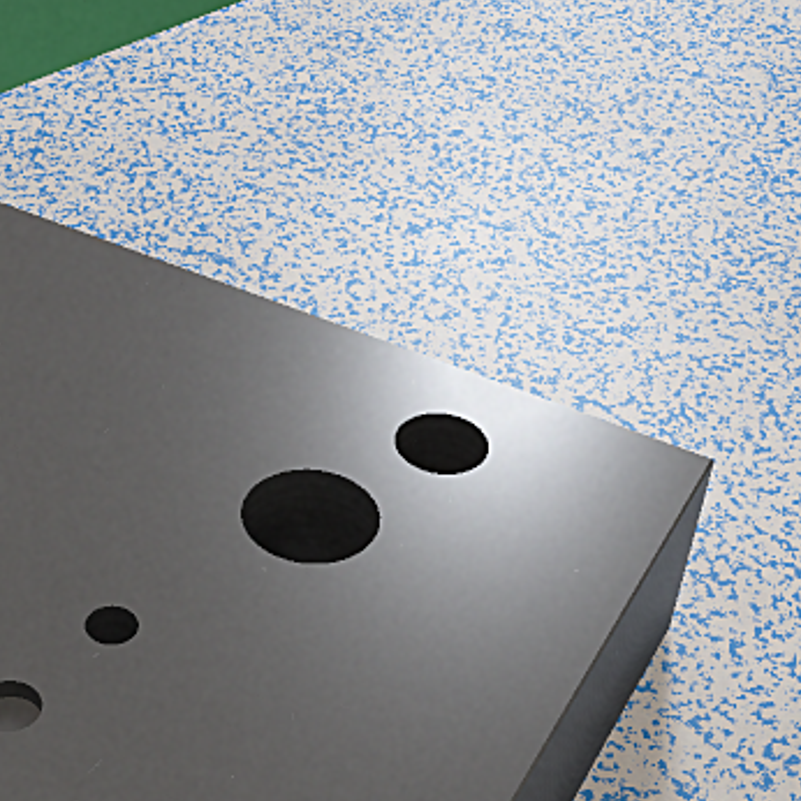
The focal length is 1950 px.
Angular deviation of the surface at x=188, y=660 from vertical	90 deg
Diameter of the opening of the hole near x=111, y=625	0.3 in
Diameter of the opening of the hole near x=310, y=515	0.9 in
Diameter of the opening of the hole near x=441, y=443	0.6 in
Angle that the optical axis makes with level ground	39 deg
